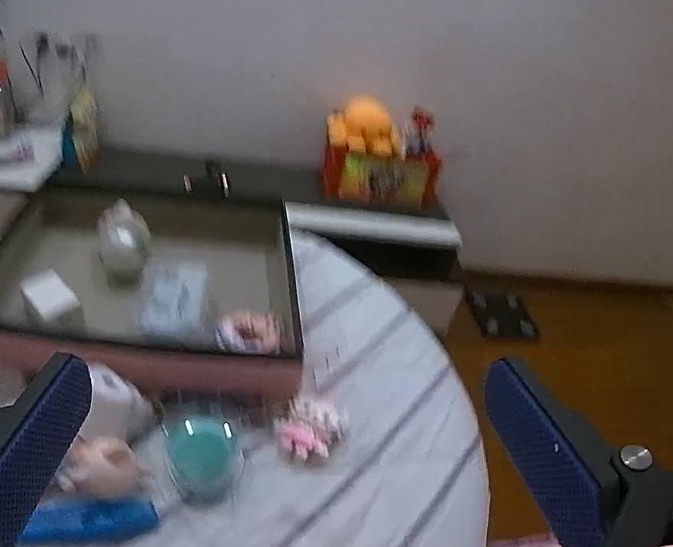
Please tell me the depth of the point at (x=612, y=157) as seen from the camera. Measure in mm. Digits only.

1643

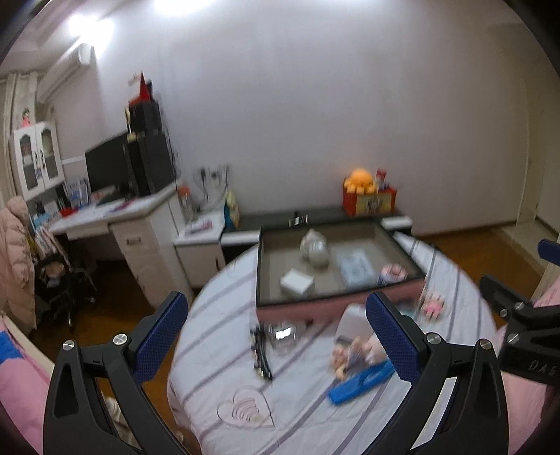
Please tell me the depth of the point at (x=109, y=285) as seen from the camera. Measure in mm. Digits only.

1533

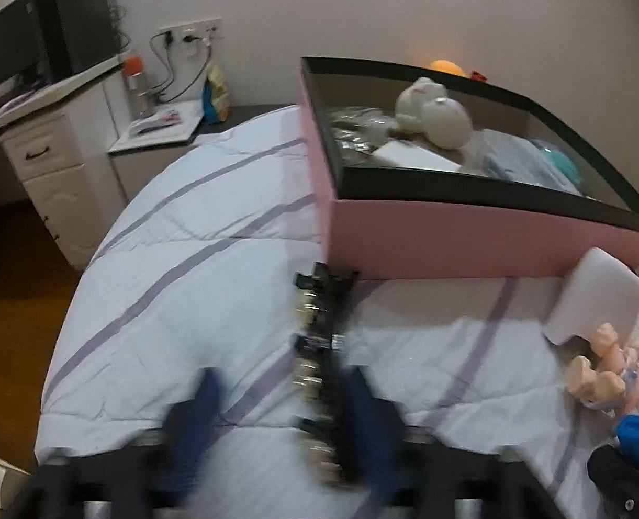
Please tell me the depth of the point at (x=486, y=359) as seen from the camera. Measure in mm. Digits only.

125

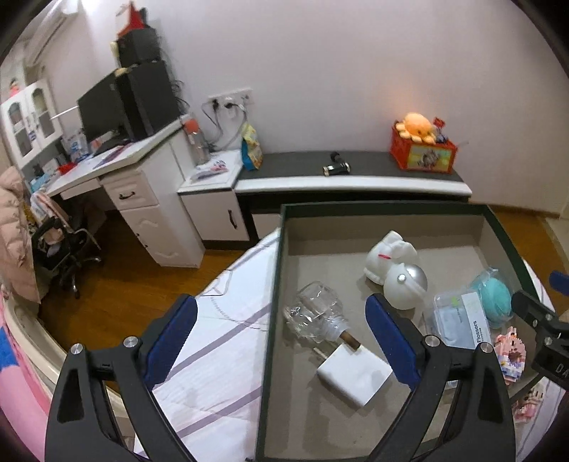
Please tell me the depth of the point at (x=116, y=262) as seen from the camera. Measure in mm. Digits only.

1311

